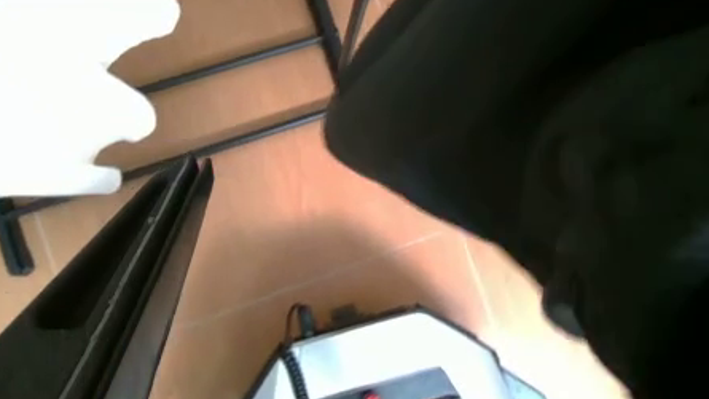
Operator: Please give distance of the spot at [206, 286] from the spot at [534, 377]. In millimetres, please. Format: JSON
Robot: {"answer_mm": 753}
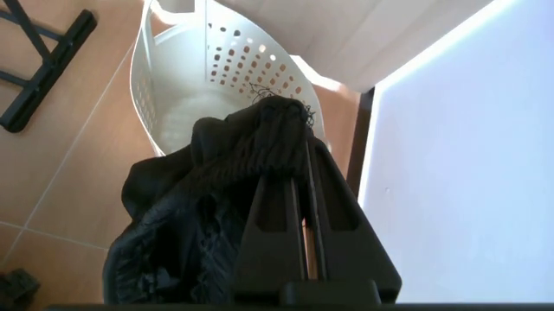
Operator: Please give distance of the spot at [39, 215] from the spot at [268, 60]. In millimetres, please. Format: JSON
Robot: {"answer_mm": 701}
